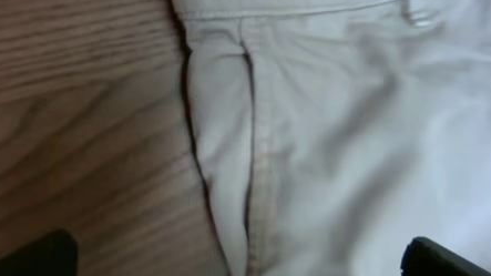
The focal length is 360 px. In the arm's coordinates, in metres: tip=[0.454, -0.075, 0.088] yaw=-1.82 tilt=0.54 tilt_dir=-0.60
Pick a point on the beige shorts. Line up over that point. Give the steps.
Beige shorts: at (392, 99)
Spot straight below the gripper: (205, 195)
Gap right in the image ~ 0.105 m
Gap up in the image ~ 0.053 m
Image right, in the arm's axes = (cos(yaw), sin(yaw)) = (cos(-1.82), sin(-1.82)) = (-0.247, -0.969)
Image up, in the arm's axes = (-sin(yaw), cos(yaw)) = (0.969, -0.247)
Move = gap right * image right + gap up * image up = 0.105 * (-0.247, -0.969) + 0.053 * (0.969, -0.247) = (0.025, -0.115) m
New position = tip + move = (0.454, -0.075) + (0.025, -0.115) = (0.479, -0.190) m
Length of the move = sqrt(0.025**2 + (-0.115)**2) = 0.118 m
Lined up to begin with (within 0.02 m)? 0.118 >= 0.02, so no
